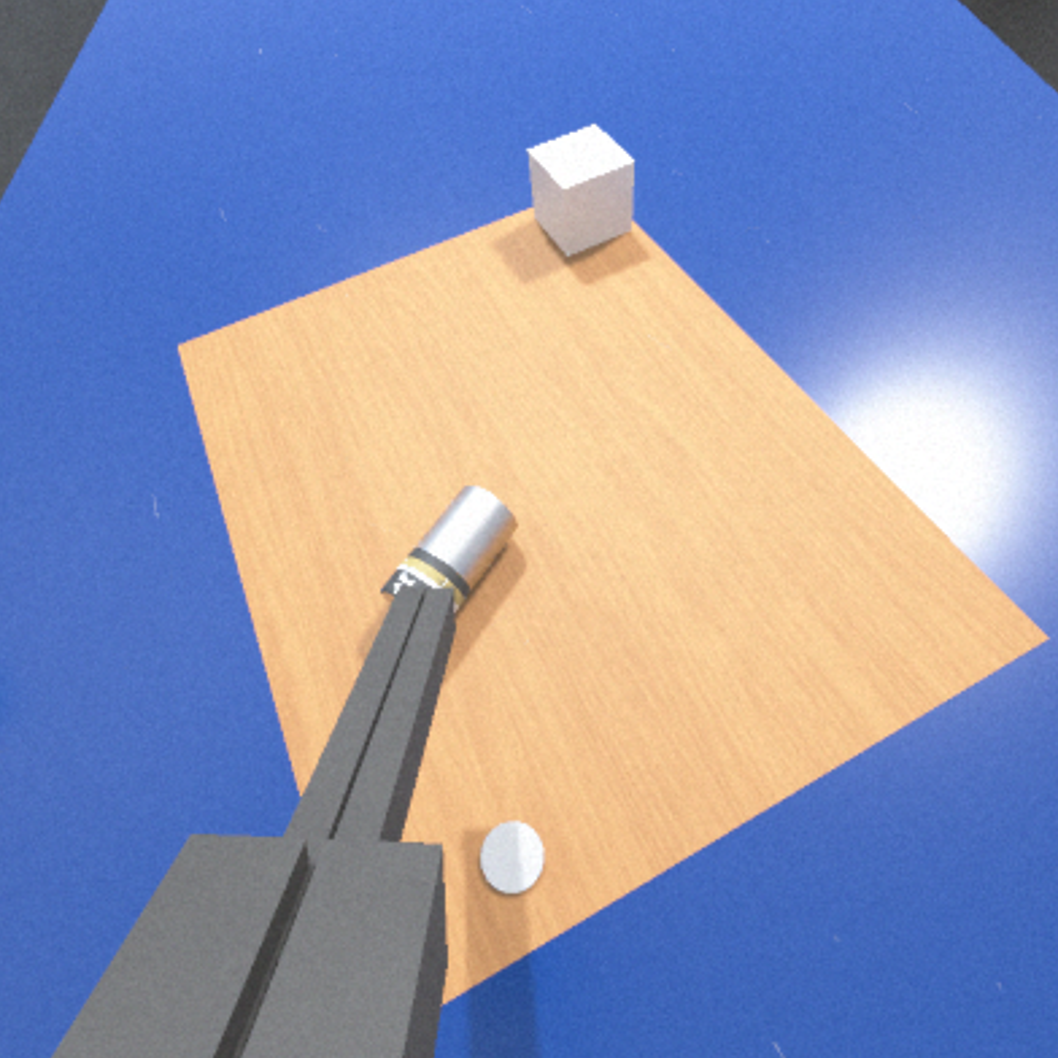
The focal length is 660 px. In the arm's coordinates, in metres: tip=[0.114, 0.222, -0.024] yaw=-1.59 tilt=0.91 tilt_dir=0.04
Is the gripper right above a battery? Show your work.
Battery: at (457, 546)
Spot straight below the gripper: (466, 673)
Gap right in the picture ≈ -0.003 m
Gap up in the picture ≈ 0.038 m
Picture right, in the arm's axes = (cos(yaw), sin(yaw)) = (cos(-1.59), sin(-1.59)) = (-0.019, -1.000)
Picture up, in the arm's axes = (-sin(yaw), cos(yaw)) = (1.000, -0.019)
Move = gap right × picture right + gap up × picture up = -0.003 × (-0.019, -1.000) + 0.038 × (1.000, -0.019) = (0.038, 0.002) m
Target = tip + move = (0.114, 0.222) + (0.038, 0.002) = (0.152, 0.224) m
Length of the move = √(0.038² + 0.002²) = 0.038 m
Lined up (within 0.02 m)? 0.038 ≥ 0.02, so no
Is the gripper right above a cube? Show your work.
Cube: at (581, 190)
Spot straight below the gripper: (466, 673)
Gap right in the picture ≈ 0.042 m
Gap up in the picture ≈ 0.226 m
Picture right, in the arm's axes = (cos(yaw), sin(yaw)) = (cos(-1.59), sin(-1.59)) = (-0.019, -1.000)
Picture up, in the arm's axes = (-sin(yaw), cos(yaw)) = (1.000, -0.019)
Move = gap right × picture right + gap up × picture up = 0.042 × (-0.019, -1.000) + 0.226 × (1.000, -0.019) = (0.225, -0.046) m
Target = tip + move = (0.114, 0.222) + (0.225, -0.046) = (0.339, 0.176) m
Length of the move = √(0.225² + (-0.046)²) = 0.230 m
Lined up (within 0.02 m)? 0.230 ≥ 0.02, so no
